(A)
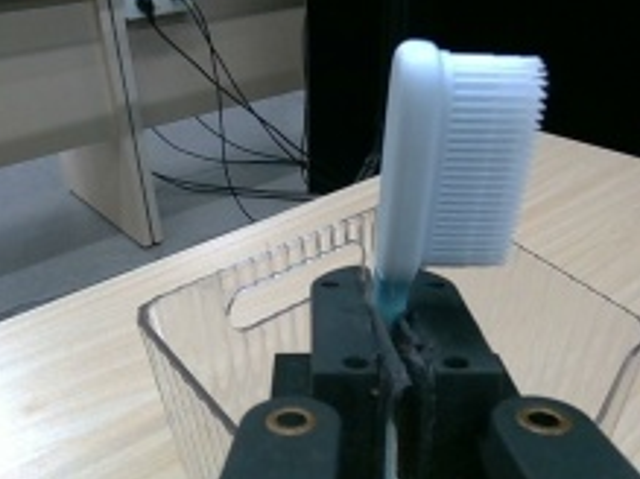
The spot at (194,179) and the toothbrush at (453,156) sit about 160 cm from each other.
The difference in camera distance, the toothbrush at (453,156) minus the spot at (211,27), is -125 cm.
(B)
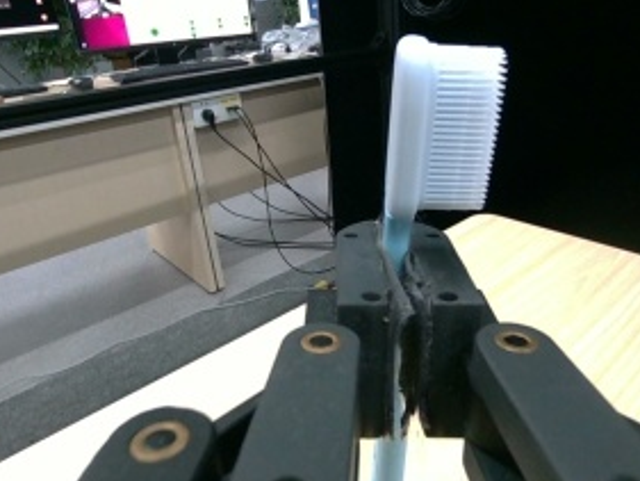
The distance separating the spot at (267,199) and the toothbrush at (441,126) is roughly 170 cm.
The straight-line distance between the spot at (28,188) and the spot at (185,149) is 36 cm.
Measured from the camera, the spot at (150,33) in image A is 126 cm away.
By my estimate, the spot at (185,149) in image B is 128 cm from the camera.
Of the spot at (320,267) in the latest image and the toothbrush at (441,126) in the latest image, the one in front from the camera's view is the toothbrush at (441,126) in the latest image.
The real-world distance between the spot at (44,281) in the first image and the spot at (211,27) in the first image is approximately 63 cm.
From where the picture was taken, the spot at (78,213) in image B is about 118 cm away.
